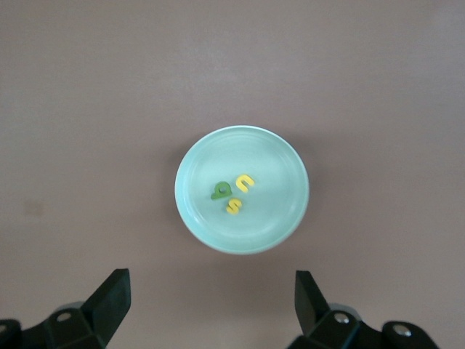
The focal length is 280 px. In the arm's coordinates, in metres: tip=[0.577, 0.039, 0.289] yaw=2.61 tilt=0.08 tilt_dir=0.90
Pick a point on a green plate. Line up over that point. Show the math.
Green plate: pixel (276, 225)
Where the gripper would land: (227, 179)
Error right in the picture: about 0.074 m
Error up in the picture: about -0.073 m
Picture right, in the arm's axes = (cos(yaw), sin(yaw)) = (cos(2.61), sin(2.61)) = (-0.862, 0.507)
Picture up, in the arm's axes = (-sin(yaw), cos(yaw)) = (-0.507, -0.862)
Move = error right * picture right + error up * picture up = 0.074 * (-0.862, 0.507) + (-0.073) * (-0.507, -0.862) = (-0.027, 0.100) m
Goal = tip + move = (0.577, 0.039) + (-0.027, 0.100) = (0.550, 0.139) m
Distance to move = sqrt((-0.027)^2 + 0.100^2) = 0.104 m
Lined up before moving (within 0.02 m)? 0.104 >= 0.02, so no
